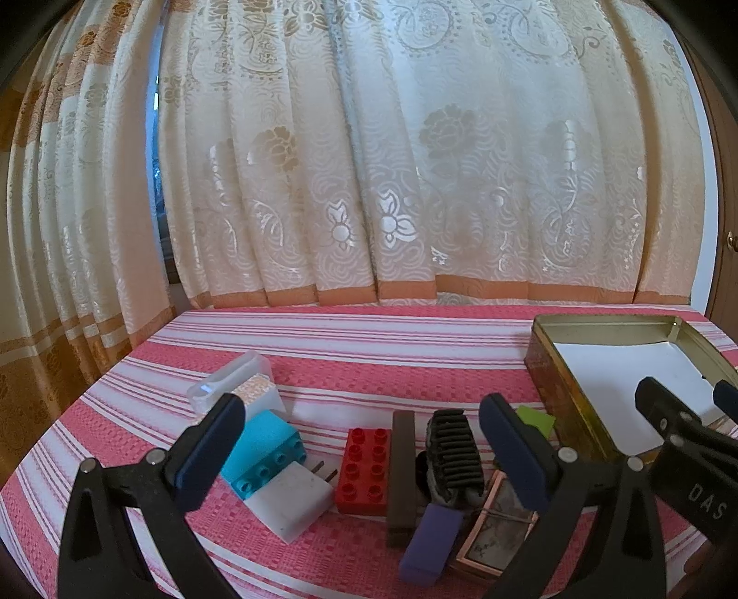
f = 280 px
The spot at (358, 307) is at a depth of 44.2cm.
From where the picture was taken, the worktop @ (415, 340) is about 34.0cm away.
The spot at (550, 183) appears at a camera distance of 31.9cm.
